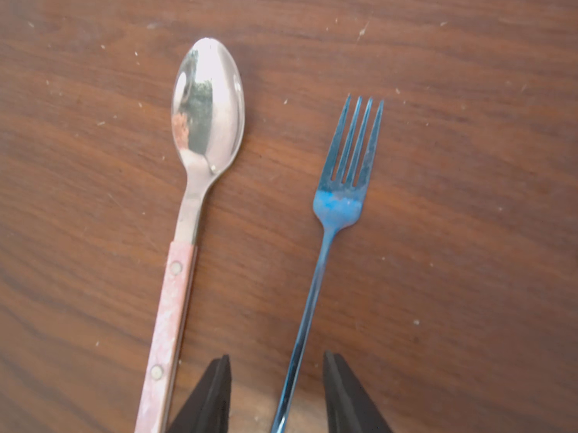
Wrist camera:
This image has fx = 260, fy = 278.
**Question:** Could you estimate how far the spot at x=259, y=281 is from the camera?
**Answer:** About 125 mm.

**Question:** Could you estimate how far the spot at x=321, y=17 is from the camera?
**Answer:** About 150 mm.

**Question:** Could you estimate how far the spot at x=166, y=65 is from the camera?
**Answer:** About 155 mm.

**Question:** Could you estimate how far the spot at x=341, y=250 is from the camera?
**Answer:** About 126 mm.

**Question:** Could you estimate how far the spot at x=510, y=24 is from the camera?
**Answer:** About 138 mm.

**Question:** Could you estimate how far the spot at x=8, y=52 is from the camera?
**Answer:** About 170 mm.

